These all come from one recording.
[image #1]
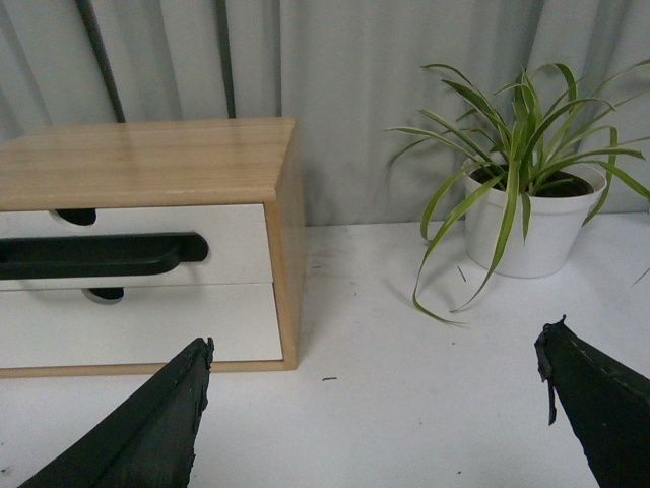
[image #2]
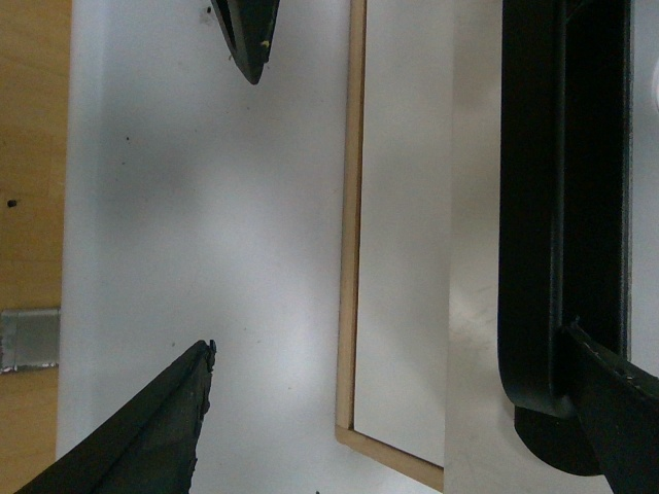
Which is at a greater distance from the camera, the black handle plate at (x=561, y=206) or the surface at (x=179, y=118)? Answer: the surface at (x=179, y=118)
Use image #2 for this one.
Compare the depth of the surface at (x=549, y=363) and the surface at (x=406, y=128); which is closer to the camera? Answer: the surface at (x=549, y=363)
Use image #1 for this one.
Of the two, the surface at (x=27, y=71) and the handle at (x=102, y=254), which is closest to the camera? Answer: the handle at (x=102, y=254)
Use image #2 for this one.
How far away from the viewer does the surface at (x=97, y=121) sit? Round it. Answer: 19 centimetres
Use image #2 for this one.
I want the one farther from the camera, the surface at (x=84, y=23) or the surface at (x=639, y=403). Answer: the surface at (x=84, y=23)
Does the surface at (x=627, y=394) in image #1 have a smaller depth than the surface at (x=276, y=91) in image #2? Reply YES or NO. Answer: YES
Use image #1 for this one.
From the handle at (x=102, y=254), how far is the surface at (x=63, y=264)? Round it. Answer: 3 centimetres
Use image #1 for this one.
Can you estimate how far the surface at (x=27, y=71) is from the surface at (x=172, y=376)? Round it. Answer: 66 centimetres
